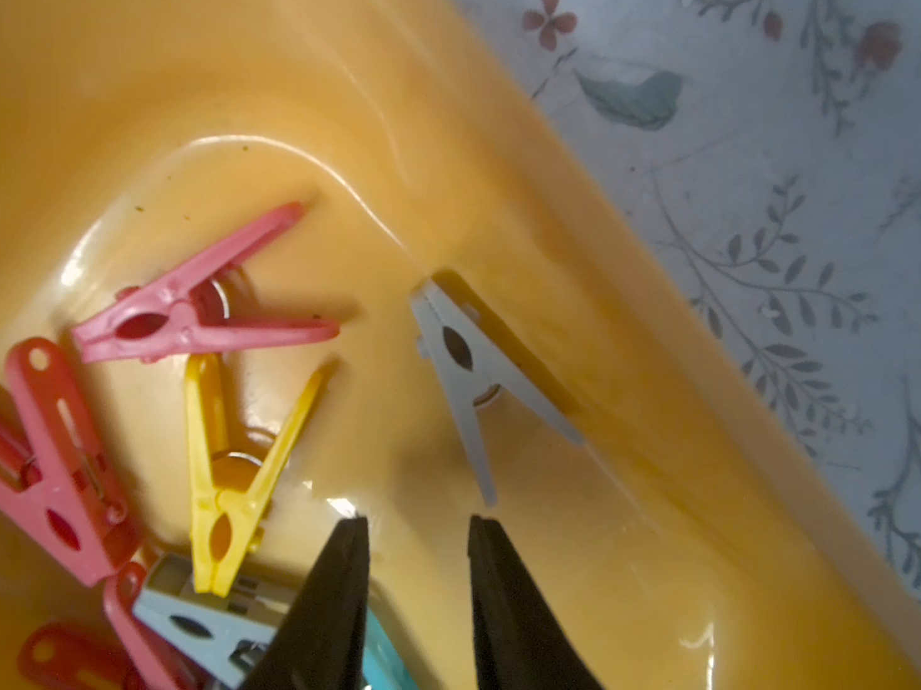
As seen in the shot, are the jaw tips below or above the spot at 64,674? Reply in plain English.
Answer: In the shot, the jaw tips are above the spot at 64,674.
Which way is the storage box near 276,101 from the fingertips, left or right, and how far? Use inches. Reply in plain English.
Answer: The lateral shift required before the jaws line up with the storage box near 276,101 is 1.3in left.
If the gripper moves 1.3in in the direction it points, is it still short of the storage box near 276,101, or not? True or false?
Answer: True.
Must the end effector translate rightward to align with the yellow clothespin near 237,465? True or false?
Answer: False.
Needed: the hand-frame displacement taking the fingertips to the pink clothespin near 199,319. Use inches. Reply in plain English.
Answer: Expressed in the hand's own frame, the displacement to the pink clothespin near 199,319 is 1.9in left, 1.7in up and 0.7in forward.
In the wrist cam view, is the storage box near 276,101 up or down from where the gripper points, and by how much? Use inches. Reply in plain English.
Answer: The vertical component of the storage box near 276,101's offset from the gripper axis, in the wrist image, is 3.3in up.
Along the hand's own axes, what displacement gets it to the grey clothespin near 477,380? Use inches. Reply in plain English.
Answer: In the end effector's own frame, reaching the grey clothespin near 477,380 takes a move of 0.5in right, 1.1in up and 0.8in forward.
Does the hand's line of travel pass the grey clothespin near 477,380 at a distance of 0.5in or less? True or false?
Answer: False.
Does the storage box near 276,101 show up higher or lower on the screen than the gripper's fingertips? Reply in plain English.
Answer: The storage box near 276,101 is higher in the picture.
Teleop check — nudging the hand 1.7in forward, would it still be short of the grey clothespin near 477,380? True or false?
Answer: False.
